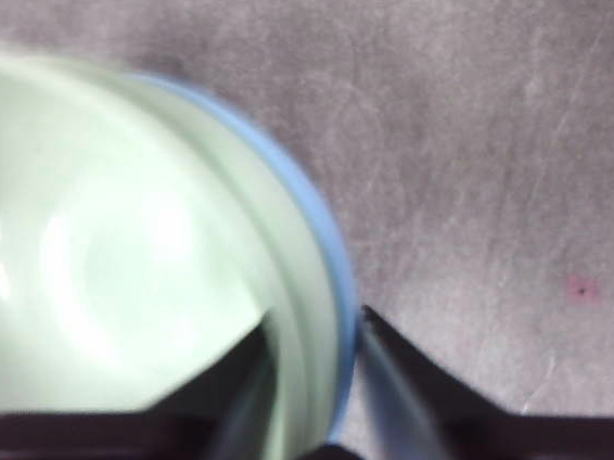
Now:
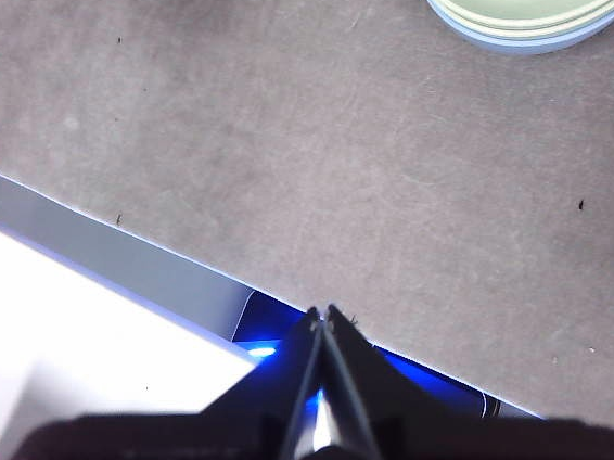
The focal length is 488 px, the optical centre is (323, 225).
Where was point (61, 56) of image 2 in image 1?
out of view
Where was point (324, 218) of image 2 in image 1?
out of view
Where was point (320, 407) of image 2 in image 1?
moved
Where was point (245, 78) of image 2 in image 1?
out of view
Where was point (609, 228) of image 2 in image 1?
out of view
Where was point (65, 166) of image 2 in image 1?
out of view
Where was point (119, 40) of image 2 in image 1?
out of view
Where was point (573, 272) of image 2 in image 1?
out of view
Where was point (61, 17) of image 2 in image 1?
out of view
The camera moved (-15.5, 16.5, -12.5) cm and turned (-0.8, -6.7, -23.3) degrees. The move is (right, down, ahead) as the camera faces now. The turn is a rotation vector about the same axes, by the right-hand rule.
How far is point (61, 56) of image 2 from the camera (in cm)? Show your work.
Match in image 1: out of view, so can't triangulate
Depth ≈ 45.3 cm
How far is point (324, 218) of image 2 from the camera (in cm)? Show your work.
Match in image 1: out of view, so can't triangulate
Depth ≈ 35.3 cm
